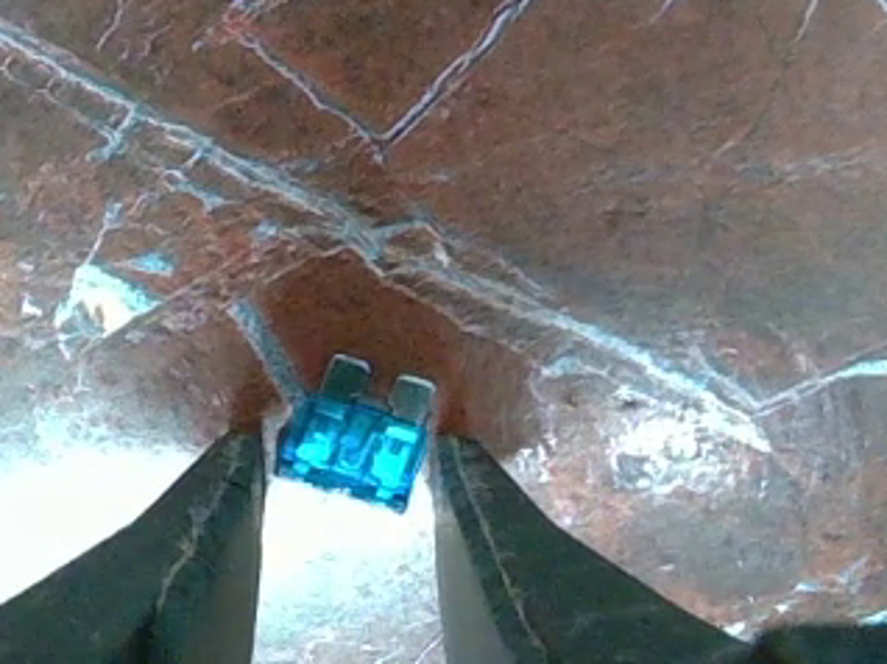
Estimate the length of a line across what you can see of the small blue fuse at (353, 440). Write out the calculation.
True size ≈ 1.6 cm
Edge pixels: (337, 493), (373, 381)
Apparent size = √((373 − 337)² + (493 − 381)²) = 118 px
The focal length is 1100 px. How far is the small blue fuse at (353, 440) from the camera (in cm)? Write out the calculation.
Distance from the camera = focal length × true size / apparent size = 1100 × 1.6 / 118 = 14.9 cm
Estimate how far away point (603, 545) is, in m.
0.16
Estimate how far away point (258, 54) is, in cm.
12.8
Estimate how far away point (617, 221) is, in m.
0.14
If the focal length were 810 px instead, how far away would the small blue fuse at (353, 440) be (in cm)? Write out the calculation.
Distance from the camera = focal length × true size / apparent size = 810 × 1.6 / 118 = 11.0 cm
